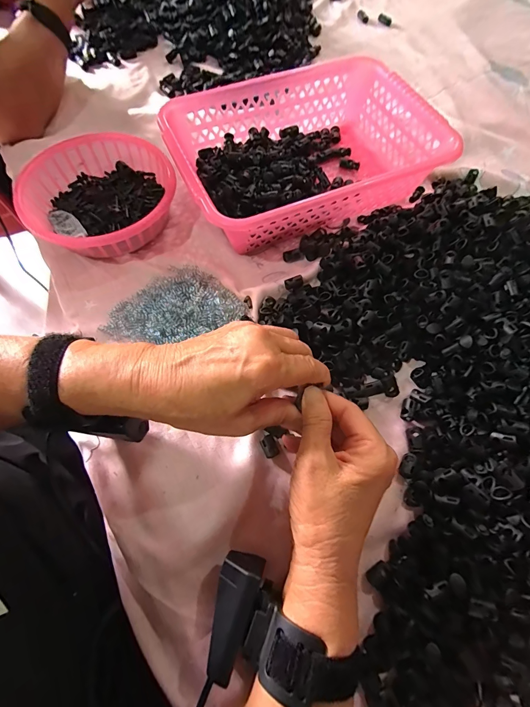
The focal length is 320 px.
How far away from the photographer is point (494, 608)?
0.226 metres

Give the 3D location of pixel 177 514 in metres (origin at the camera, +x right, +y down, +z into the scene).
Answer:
(-0.074, 0.136, 0.272)

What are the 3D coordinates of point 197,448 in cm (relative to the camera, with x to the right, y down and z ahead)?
(-6.3, 8.7, 29.7)

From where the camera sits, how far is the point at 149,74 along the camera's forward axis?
1.723 feet

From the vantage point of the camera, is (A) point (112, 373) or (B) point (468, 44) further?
(B) point (468, 44)

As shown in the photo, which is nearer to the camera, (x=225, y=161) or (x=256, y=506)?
(x=256, y=506)

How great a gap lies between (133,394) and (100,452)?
140mm

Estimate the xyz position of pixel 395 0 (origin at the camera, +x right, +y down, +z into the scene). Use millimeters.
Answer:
(265, -716, 653)

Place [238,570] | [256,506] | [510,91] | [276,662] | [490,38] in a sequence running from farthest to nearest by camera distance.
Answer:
[490,38]
[510,91]
[256,506]
[238,570]
[276,662]

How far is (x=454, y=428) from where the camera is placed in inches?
11.48

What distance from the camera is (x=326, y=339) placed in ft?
1.039

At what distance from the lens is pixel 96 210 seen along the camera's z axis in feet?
1.298

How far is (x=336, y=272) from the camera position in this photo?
35.5 cm

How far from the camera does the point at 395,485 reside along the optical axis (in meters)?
0.284

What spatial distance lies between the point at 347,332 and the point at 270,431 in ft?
0.397

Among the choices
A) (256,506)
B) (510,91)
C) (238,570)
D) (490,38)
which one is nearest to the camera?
(238,570)

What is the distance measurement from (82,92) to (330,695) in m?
0.753

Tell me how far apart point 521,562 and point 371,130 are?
52.0 centimetres

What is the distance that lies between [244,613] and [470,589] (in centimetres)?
16.1

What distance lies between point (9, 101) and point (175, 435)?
1.491 ft

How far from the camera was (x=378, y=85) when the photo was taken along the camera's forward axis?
1.411ft

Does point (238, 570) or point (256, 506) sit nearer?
point (238, 570)

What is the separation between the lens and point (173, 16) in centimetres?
57.0
